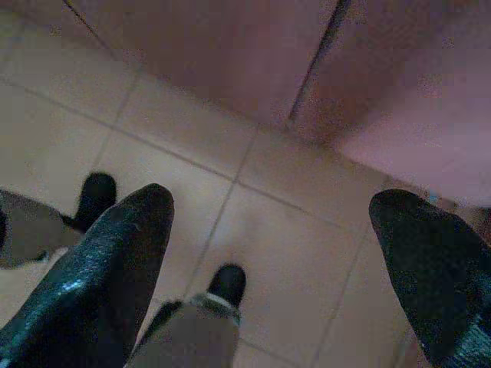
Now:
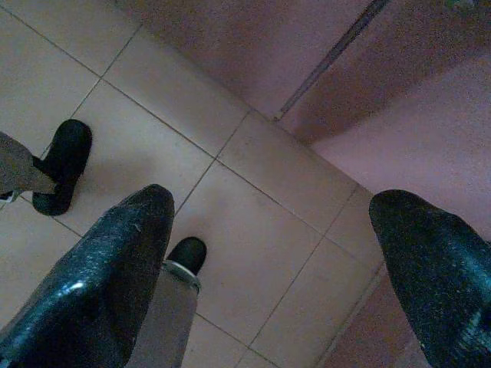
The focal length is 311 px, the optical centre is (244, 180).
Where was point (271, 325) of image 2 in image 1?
[328, 341]
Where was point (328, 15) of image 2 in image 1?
[304, 11]
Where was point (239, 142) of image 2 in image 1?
[256, 159]
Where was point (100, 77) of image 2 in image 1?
[112, 127]
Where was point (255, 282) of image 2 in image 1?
[301, 299]
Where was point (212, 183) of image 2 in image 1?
[237, 205]
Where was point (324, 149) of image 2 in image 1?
[341, 148]
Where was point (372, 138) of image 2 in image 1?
[386, 124]
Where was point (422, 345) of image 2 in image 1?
on the gripper
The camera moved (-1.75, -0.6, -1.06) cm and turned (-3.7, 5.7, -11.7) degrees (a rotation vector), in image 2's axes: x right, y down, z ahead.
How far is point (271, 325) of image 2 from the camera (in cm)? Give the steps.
In image 1: (328, 341)
Lens distortion: small
Corrected for the turn = (328, 341) rotated by (3.7, -5.7, 11.7) degrees = (263, 324)
Parallax in x = 263 − 271 = -8 px, too small to triangulate
Depth by eye ≈ 67.2 cm
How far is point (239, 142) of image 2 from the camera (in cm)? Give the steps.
In image 1: (256, 159)
Lens distortion: small
Corrected for the turn = (256, 159) rotated by (3.7, -5.7, 11.7) degrees = (231, 139)
Parallax in x = 231 − 239 = -8 px, too small to triangulate
Depth by eye ≈ 66.8 cm
